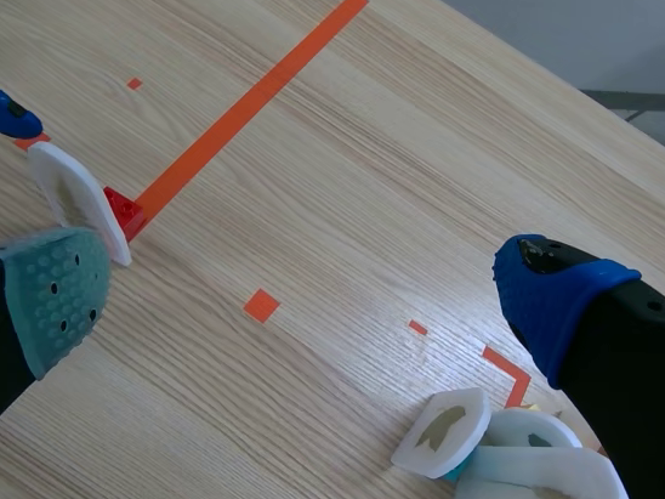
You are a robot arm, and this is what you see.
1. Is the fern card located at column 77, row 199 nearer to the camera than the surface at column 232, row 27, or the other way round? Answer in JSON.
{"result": "fern card located at column 77, row 199"}
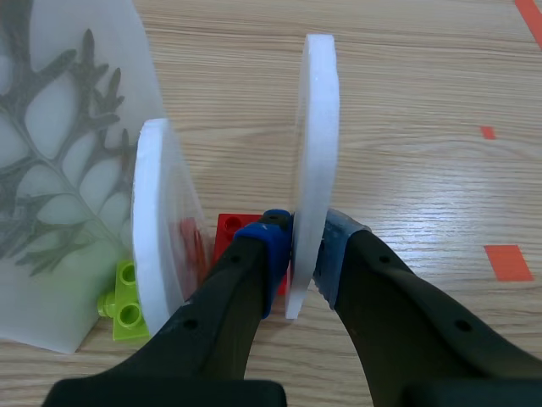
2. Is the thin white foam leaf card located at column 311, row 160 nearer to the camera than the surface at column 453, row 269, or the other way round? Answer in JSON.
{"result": "thin white foam leaf card located at column 311, row 160"}
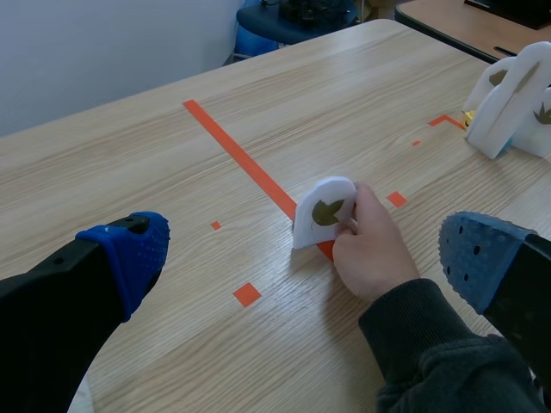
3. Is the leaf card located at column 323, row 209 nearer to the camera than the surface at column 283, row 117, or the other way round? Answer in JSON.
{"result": "leaf card located at column 323, row 209"}
